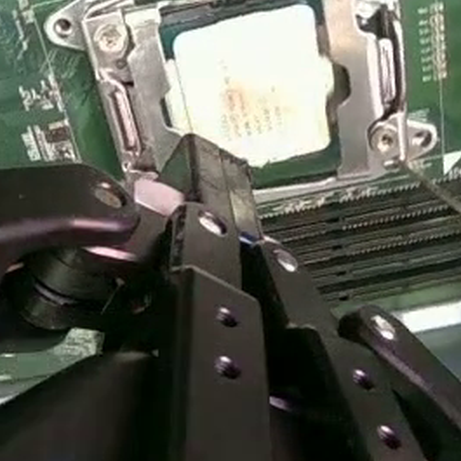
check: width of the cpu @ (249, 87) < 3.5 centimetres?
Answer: No
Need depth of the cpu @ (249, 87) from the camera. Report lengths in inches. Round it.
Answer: Roughly 8 inches
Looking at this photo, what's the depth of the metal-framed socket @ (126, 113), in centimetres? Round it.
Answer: Roughly 20 centimetres
